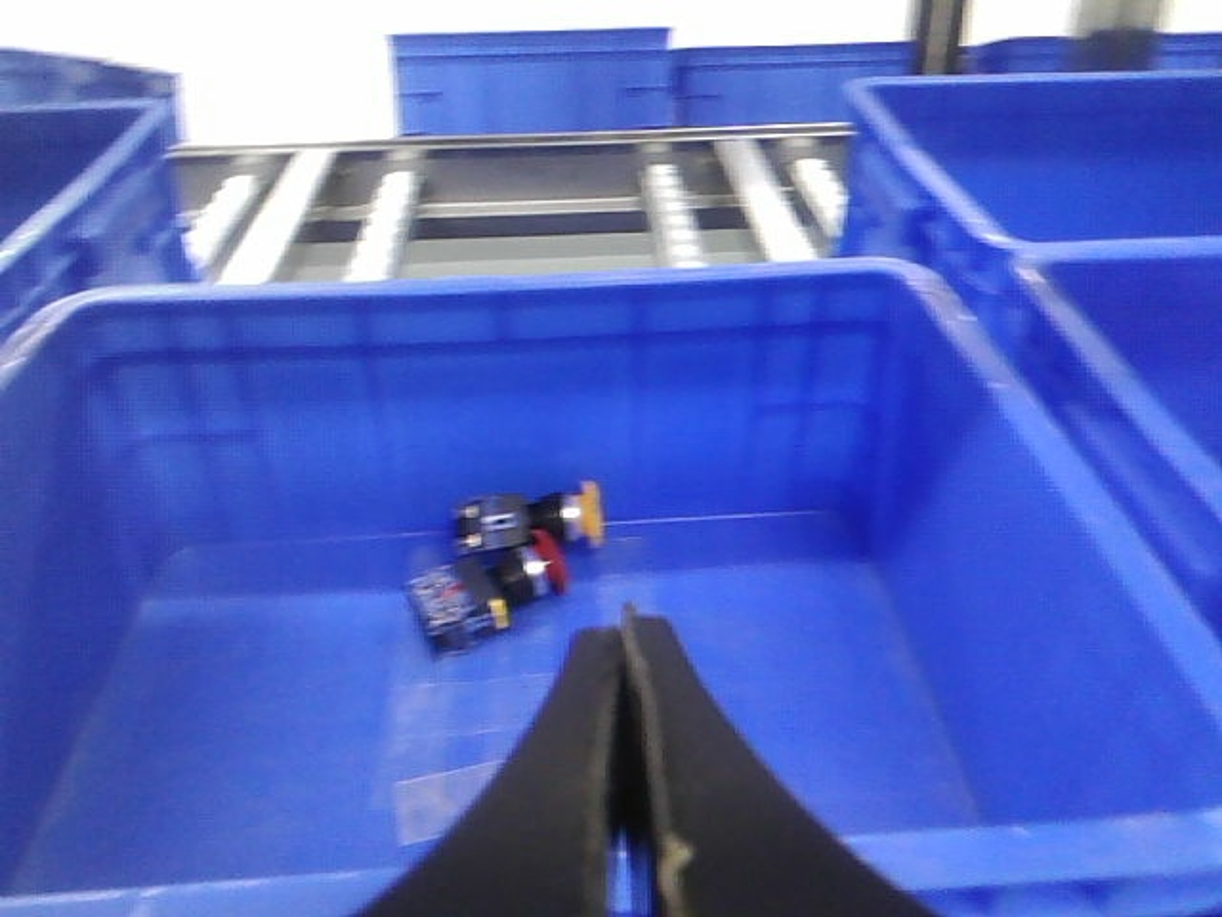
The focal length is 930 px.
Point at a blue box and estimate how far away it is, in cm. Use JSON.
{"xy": [791, 85], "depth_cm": 147.7}
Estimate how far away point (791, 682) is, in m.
0.440
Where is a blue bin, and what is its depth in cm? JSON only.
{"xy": [583, 77], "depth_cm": 124.6}
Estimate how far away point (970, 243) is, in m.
0.493
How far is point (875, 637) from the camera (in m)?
0.462
